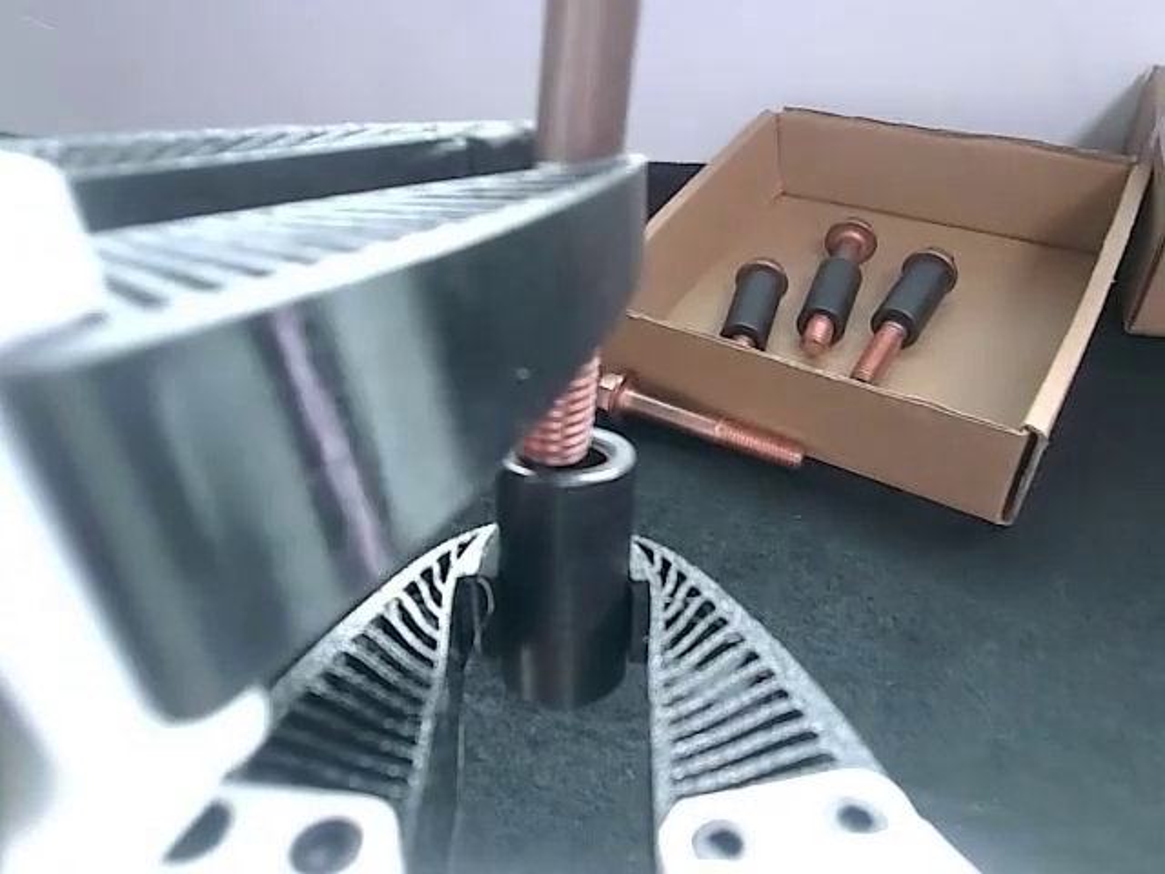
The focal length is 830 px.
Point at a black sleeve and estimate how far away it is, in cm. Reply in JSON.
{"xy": [567, 528], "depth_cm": 10.6}
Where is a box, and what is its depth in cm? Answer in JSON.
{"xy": [858, 428], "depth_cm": 26.4}
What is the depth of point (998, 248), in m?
0.354
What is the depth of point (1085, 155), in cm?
32.3
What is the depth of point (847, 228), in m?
0.353
